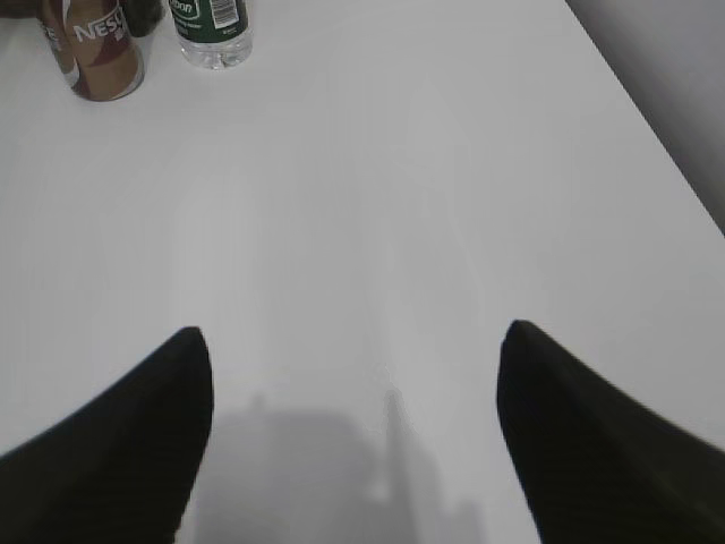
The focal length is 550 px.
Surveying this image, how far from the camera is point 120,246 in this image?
0.274m

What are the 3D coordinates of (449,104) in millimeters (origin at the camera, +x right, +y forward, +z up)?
(50, 331, 87)

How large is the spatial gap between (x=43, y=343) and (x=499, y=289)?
0.671 feet

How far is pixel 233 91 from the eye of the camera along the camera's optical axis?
0.339 metres

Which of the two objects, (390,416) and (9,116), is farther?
(9,116)

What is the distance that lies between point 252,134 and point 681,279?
23.4cm

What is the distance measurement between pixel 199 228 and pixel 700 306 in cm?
23.9

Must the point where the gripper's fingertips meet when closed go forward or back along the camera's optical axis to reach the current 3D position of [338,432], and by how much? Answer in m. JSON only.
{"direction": "forward", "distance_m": 0.101}

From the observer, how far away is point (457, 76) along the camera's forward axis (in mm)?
346

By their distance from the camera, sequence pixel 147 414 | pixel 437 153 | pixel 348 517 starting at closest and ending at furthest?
pixel 147 414 → pixel 348 517 → pixel 437 153

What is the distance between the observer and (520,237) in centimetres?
27.6

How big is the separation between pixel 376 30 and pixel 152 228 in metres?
0.200

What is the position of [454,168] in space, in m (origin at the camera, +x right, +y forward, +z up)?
(0.049, 0.302, 0.045)

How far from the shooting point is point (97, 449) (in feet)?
0.245

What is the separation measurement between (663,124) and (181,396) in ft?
1.206

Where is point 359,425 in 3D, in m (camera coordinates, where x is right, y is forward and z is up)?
(-0.002, 0.224, -0.070)

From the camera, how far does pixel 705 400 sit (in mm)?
229

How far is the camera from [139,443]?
8.5cm

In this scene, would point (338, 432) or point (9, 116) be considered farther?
point (9, 116)

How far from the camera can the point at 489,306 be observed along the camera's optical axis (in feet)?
0.834

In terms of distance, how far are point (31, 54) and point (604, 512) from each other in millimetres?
408

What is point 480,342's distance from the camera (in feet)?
0.801

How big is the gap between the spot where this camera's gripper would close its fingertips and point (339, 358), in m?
0.121

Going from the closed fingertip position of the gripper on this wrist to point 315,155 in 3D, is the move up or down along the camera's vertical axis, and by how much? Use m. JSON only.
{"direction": "up", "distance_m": 0.078}

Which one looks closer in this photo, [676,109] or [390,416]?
[390,416]

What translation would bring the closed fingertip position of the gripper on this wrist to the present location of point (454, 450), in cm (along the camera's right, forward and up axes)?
(3.6, 9.7, -5.2)

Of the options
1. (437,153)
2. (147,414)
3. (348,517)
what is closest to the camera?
(147,414)
